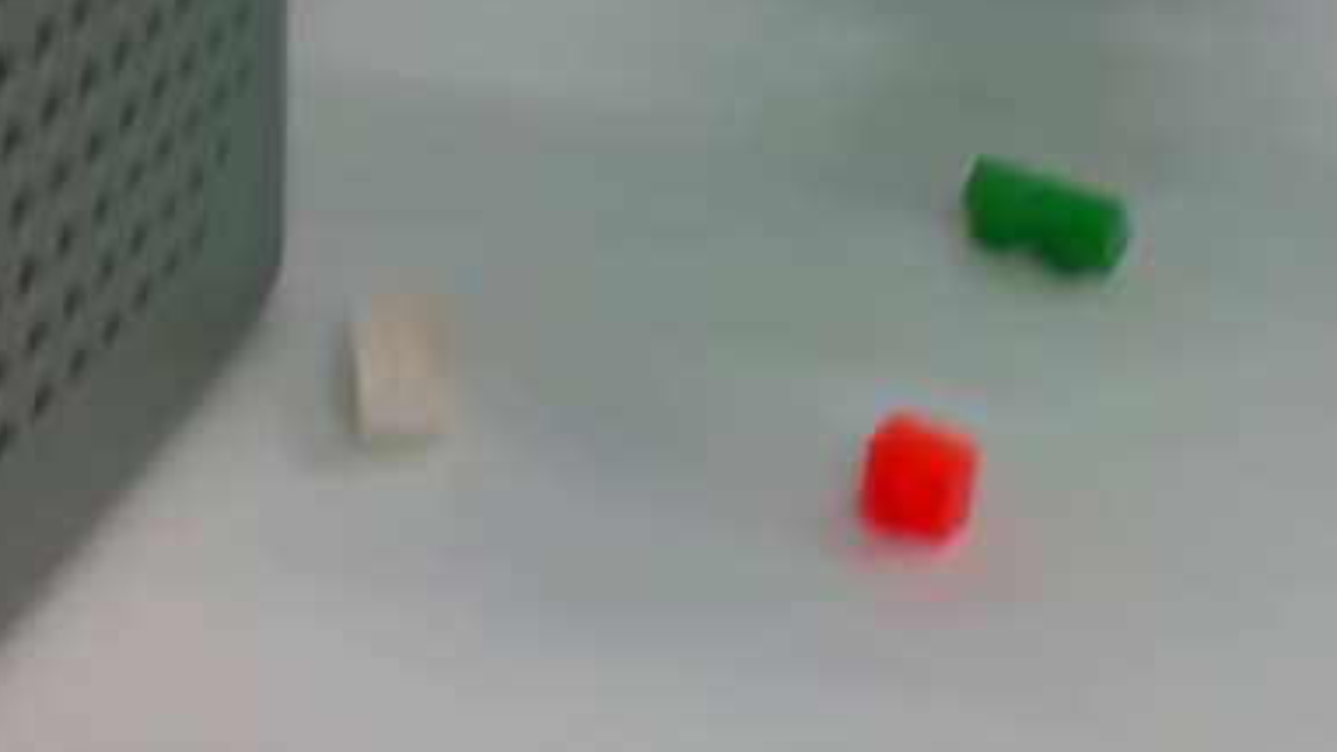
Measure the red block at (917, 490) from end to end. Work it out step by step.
Actual size ≈ 1.9 cm
Edges: (910, 536), (929, 422)
Size in pixels = sqrt((929 - 910)^2 + (536 - 422)^2) = 116 px
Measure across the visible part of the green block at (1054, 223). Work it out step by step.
Actual size ≈ 3.3 cm
Edges: (967, 194), (1123, 246)
Size in pixels = sqrt((1123 - 967)^2 + (246 - 194)^2) = 164 px
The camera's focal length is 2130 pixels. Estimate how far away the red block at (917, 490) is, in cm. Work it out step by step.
Depth = focal length * actual size / size in pixels = 2130 * 1.9 / 116 = 34.9 cm
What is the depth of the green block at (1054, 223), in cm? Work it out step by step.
Depth = focal length * actual size / size in pixels = 2130 * 3.3 / 164 = 42.9 cm
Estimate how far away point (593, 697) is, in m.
0.309
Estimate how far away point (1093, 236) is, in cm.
42.1
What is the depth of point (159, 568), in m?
0.329
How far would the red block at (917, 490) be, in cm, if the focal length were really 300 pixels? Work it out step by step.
Depth = focal length * actual size / size in pixels = 300 * 1.9 / 116 = 4.9 cm
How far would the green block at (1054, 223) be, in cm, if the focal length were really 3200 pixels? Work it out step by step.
Depth = focal length * actual size / size in pixels = 3200 * 3.3 / 164 = 64.4 cm
